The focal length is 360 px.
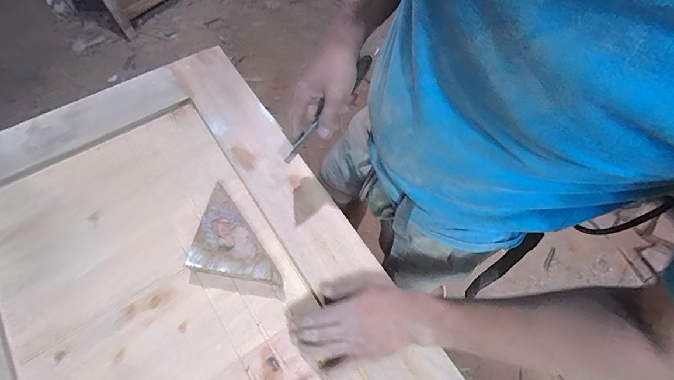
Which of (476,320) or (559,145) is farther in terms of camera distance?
(476,320)

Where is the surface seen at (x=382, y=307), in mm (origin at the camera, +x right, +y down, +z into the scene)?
(56, 142, 434)

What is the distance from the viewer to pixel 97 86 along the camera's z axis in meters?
2.107

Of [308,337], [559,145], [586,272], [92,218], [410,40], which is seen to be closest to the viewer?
[559,145]

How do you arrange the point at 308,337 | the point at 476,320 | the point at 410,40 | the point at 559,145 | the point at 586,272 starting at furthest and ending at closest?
the point at 586,272, the point at 308,337, the point at 476,320, the point at 410,40, the point at 559,145

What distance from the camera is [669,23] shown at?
0.145 m

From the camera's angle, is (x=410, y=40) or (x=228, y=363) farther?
(x=228, y=363)

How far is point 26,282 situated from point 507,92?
0.653 meters

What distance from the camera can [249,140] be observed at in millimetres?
631

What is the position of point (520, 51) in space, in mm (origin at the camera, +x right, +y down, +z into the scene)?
(109, -82, 207)

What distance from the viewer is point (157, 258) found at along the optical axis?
1.785 ft

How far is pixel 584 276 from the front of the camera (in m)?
1.329

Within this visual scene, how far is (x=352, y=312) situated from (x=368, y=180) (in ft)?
0.840

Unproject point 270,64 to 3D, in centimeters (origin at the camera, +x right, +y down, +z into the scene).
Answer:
(-39.8, -76.6, 220.2)

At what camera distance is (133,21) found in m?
2.302

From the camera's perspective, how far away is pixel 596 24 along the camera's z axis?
0.167 meters

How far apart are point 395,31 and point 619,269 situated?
1.473 m

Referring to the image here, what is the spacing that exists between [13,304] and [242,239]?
12.47 inches

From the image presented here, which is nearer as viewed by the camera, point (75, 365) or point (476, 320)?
point (476, 320)

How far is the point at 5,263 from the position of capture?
538 mm

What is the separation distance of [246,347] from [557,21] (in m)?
0.492

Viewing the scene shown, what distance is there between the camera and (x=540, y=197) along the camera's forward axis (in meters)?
0.310

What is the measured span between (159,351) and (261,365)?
0.137m
